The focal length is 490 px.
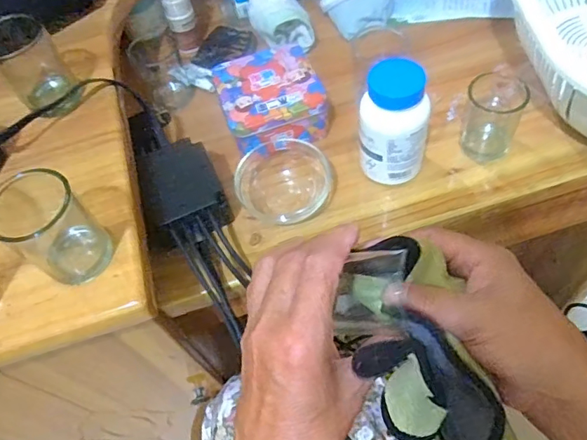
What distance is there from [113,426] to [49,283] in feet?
1.256

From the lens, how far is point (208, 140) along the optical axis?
546 millimetres

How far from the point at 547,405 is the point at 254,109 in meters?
0.355

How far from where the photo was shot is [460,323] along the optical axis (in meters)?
0.277

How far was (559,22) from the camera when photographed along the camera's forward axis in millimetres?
552

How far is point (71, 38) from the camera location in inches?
19.34

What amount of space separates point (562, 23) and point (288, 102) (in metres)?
0.330

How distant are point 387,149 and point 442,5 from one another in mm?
286

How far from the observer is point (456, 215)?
1.472ft

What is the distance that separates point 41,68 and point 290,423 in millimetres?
360

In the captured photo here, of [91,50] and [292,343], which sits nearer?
[292,343]

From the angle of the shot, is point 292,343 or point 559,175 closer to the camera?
point 292,343

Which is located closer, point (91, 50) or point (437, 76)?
point (91, 50)

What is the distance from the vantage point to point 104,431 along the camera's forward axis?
65.1 centimetres

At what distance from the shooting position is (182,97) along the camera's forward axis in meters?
0.582

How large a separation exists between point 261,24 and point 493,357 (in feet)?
1.509

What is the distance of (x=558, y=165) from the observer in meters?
0.465

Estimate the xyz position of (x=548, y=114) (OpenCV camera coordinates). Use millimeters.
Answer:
(260, -107, 497)

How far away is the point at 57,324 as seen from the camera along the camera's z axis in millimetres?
338

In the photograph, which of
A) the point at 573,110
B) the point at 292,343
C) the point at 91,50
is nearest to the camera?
the point at 292,343

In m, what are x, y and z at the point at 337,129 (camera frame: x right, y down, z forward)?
(0.047, -0.096, 0.524)

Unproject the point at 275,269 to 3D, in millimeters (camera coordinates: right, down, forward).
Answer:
(-10, 29, 283)

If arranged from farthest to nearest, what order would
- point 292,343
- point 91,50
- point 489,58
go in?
point 489,58, point 91,50, point 292,343
